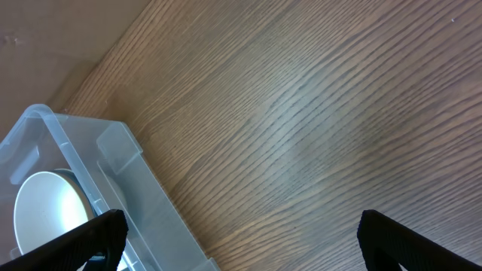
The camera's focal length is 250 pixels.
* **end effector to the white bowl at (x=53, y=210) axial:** 22.7 centimeters
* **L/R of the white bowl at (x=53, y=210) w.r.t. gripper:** left
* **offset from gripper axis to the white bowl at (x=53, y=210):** left: 29.8 centimeters, then down: 19.9 centimeters
